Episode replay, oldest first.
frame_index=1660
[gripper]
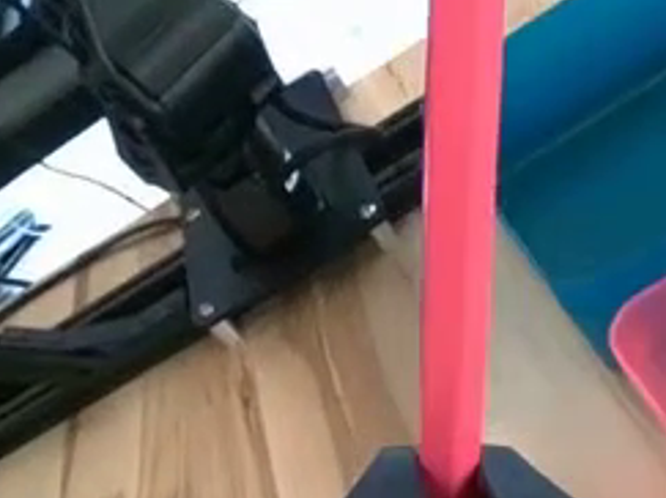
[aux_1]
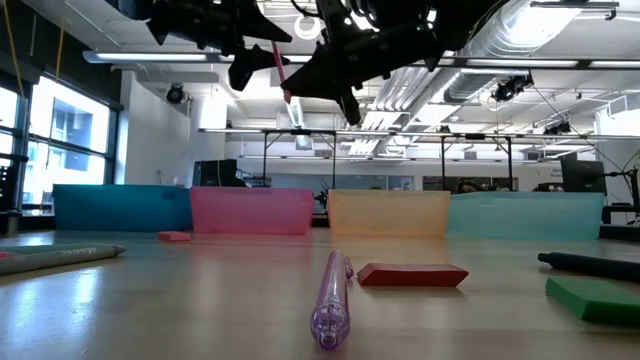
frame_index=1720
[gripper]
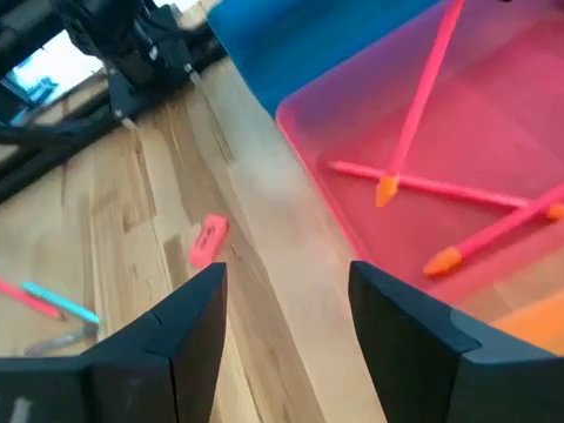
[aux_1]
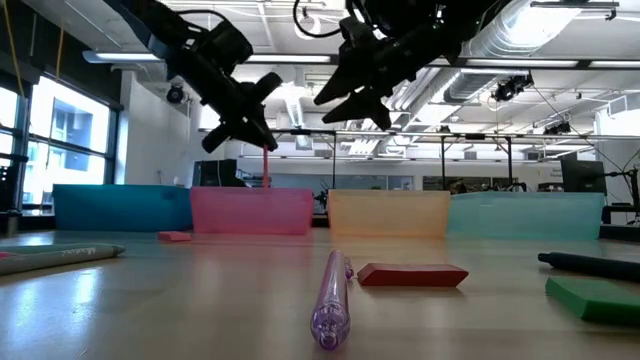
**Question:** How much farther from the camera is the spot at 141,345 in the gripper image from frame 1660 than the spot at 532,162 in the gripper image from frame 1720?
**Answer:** 9.9 in

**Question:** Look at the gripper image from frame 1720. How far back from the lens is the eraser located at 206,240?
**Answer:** roughly 13.8 in

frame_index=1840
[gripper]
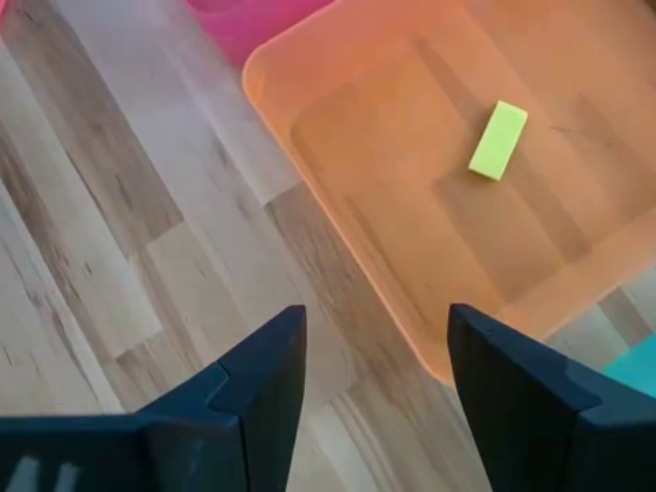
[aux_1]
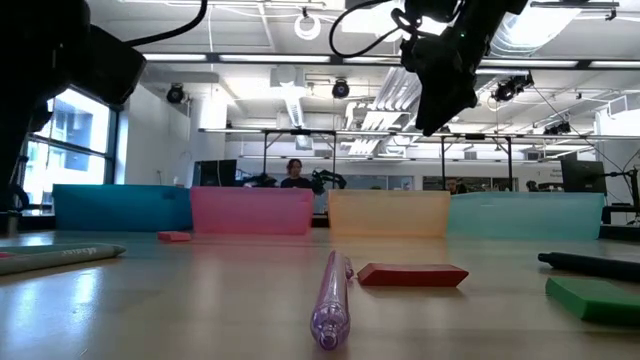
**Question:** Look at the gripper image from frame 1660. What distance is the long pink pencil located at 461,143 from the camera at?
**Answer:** roughly 3.3 in

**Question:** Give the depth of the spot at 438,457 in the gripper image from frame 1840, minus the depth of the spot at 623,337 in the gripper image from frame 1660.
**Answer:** -1.5 in

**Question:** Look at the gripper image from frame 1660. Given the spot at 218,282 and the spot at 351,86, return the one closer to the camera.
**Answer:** the spot at 218,282

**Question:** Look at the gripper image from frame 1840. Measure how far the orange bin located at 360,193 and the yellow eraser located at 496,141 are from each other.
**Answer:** roughly 3.4 in

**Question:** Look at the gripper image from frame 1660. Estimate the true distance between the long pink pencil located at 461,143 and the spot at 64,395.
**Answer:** roughly 19.6 in

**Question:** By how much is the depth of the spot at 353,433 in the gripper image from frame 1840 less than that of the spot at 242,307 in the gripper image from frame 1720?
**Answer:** 2.1 in

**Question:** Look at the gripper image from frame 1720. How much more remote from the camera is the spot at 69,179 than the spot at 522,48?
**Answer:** roughly 6.6 in

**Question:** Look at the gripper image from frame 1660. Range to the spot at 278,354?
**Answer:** roughly 19.0 in

